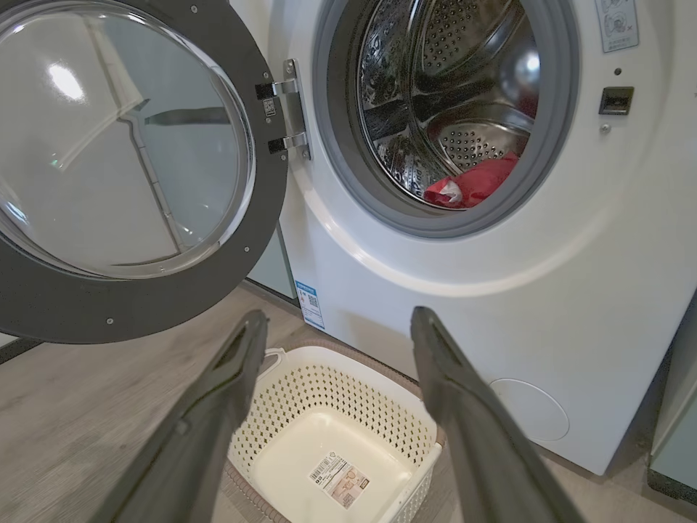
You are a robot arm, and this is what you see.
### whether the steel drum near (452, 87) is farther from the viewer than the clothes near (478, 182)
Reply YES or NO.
YES

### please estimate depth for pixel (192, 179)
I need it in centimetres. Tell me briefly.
Depth: 47.7cm.

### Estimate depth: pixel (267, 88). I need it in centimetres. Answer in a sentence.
Pixel (267, 88) sits about 49.1cm away.

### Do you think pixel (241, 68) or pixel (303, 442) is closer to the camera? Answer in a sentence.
It's pixel (241, 68).

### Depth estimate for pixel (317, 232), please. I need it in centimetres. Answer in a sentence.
Pixel (317, 232) sits about 63.3cm away.

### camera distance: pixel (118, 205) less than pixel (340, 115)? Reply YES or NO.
YES

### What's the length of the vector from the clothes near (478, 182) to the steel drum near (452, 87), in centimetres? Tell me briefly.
Around 23.5cm, point to point.

